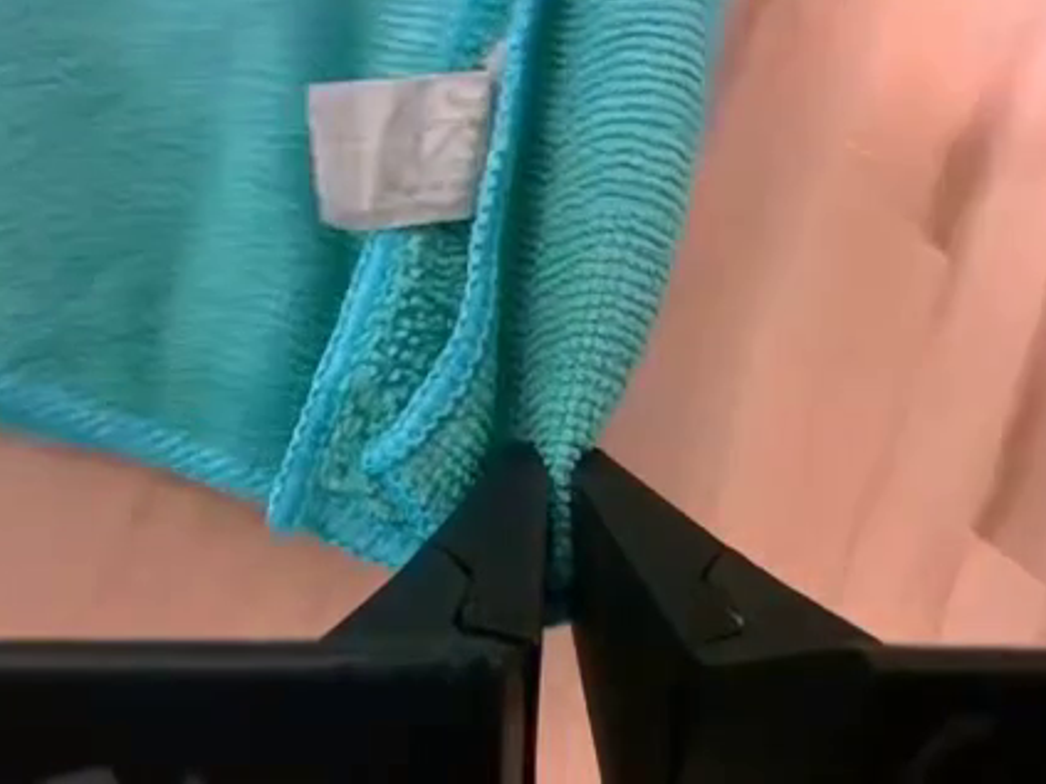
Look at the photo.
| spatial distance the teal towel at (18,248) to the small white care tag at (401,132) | 5.3 centimetres |
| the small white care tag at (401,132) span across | 2.4 centimetres |
